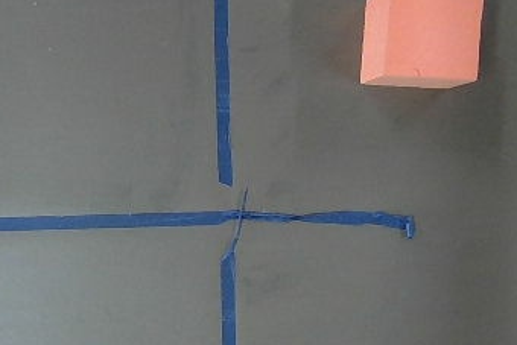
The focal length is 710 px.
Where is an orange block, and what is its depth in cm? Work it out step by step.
Pixel: (421, 38)
Edge pixels: (364, 31), (480, 37)
Apparent size = sqrt((480 - 364)^2 + (37 - 31)^2) = 116 px
Real size ≈ 7.6 cm
Distance = focal length * real size / apparent size = 710 * 7.6 / 116 = 46.5 cm
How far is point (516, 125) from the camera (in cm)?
50.6
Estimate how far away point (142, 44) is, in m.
0.50
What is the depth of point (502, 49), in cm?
50.2
